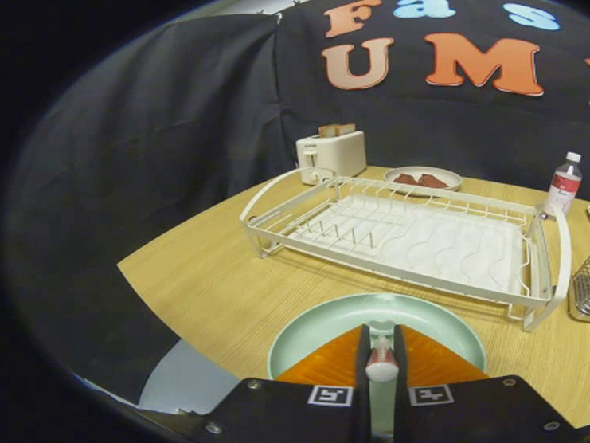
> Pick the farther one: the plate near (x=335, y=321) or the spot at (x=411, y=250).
I think the spot at (x=411, y=250).
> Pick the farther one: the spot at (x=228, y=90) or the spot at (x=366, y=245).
I think the spot at (x=228, y=90).
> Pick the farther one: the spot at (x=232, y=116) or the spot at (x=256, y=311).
I think the spot at (x=232, y=116).
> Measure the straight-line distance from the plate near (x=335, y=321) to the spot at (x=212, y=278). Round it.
Estimated: 9 inches.
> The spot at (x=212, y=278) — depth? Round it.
Around 16 inches.
